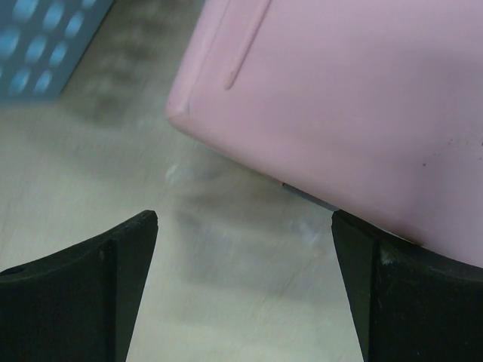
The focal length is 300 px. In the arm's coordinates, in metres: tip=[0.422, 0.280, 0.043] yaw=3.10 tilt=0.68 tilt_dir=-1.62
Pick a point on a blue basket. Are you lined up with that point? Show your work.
Blue basket: at (46, 34)
Spot straight below the gripper: (244, 203)
Offset right in the image ≈ -0.076 m
Offset up in the image ≈ 0.081 m
Image right, in the arm's axes = (cos(yaw), sin(yaw)) = (cos(3.10), sin(3.10)) = (-0.999, 0.042)
Image up, in the arm's axes = (-sin(yaw), cos(yaw)) = (-0.042, -0.999)
Move = offset right × image right + offset up × image up = -0.076 × (-0.999, 0.042) + 0.081 × (-0.042, -0.999) = (0.073, -0.084) m
Target = tip + move = (0.422, 0.280) + (0.073, -0.084) = (0.495, 0.196) m
Distance to move = √(0.073² + (-0.084)²) = 0.111 m
Lined up (within 0.02 m)? 0.111 ≥ 0.02, so no
